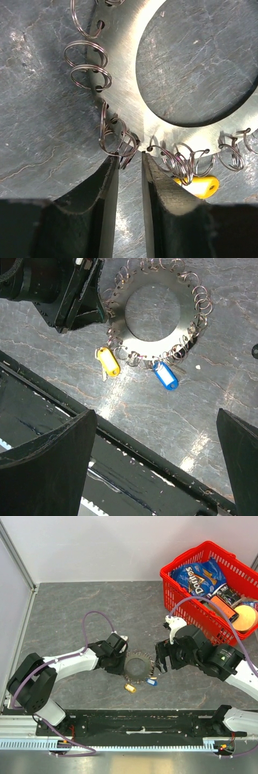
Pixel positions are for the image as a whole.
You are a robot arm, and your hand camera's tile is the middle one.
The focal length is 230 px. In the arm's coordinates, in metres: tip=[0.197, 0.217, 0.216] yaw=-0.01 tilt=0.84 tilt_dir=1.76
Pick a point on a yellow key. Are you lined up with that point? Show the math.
Yellow key: pixel (108, 361)
Going straight down, the gripper lands at: (186, 389)
Gap right in the image ≈ -0.121 m
Gap up in the image ≈ 0.044 m
Image right, in the arm's axes = (cos(yaw), sin(yaw)) = (cos(-0.01), sin(-0.01)) = (1.000, -0.010)
Image up, in the arm's axes = (-sin(yaw), cos(yaw)) = (0.010, 1.000)
Move = gap right · image right + gap up · image up = -0.121 · (1.000, -0.010) + 0.044 · (0.010, 1.000) = (-0.121, 0.045) m
New position = tip + move = (0.197, 0.217) + (-0.121, 0.045) = (0.076, 0.262) m
Length of the move = √((-0.121)² + 0.045²) = 0.129 m
Lined up (within 0.02 m)? 0.129 ≥ 0.02, so no
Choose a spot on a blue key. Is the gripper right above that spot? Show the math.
Blue key: pixel (165, 374)
Going straight down, the gripper lands at: (186, 389)
Gap right in the image ≈ -0.032 m
Gap up in the image ≈ 0.022 m
Image right, in the arm's axes = (cos(yaw), sin(yaw)) = (cos(-0.01), sin(-0.01)) = (1.000, -0.010)
Image up, in the arm's axes = (-sin(yaw), cos(yaw)) = (0.010, 1.000)
Move = gap right · image right + gap up · image up = -0.032 · (1.000, -0.010) + 0.022 · (0.010, 1.000) = (-0.032, 0.022) m
New position = tip + move = (0.197, 0.217) + (-0.032, 0.022) = (0.165, 0.239) m
Length of the move = √((-0.032)² + 0.022²) = 0.039 m
Lined up (within 0.02 m)? 0.039 ≥ 0.02, so no
